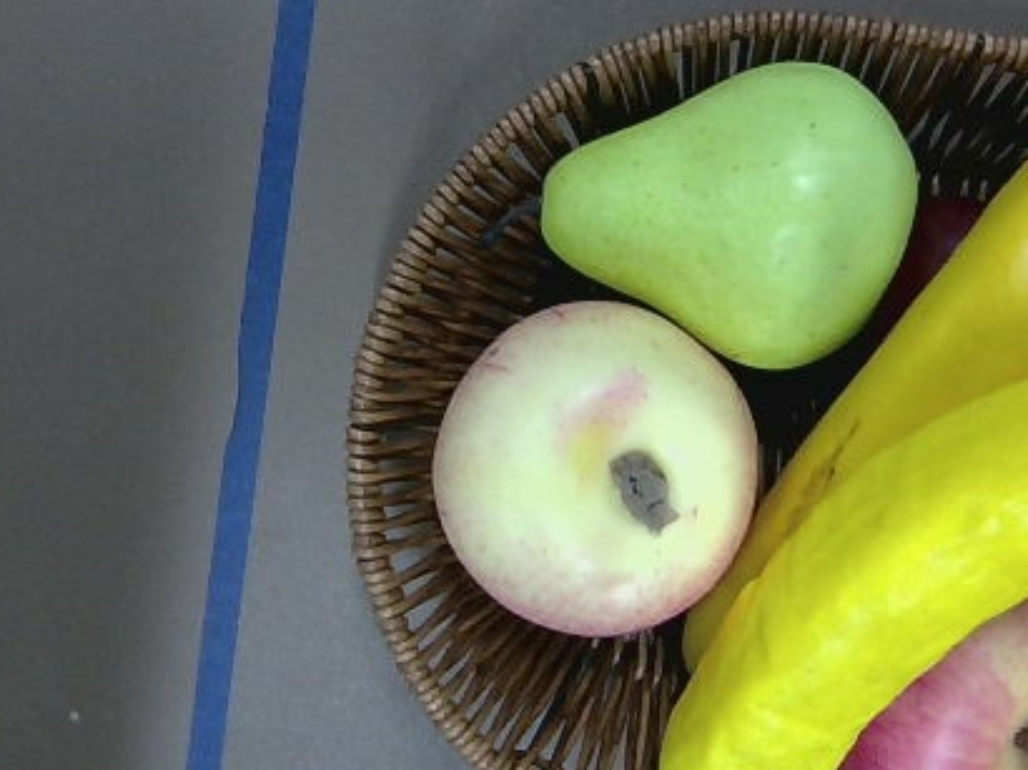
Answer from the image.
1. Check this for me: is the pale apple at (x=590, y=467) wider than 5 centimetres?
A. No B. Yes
B.
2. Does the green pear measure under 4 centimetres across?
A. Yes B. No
B.
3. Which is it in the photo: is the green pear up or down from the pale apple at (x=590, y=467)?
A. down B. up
B.
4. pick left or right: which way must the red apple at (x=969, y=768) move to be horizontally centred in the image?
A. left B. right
A.
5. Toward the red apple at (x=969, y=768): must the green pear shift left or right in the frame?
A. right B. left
A.
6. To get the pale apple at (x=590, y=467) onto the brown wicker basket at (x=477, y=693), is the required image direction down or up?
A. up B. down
B.
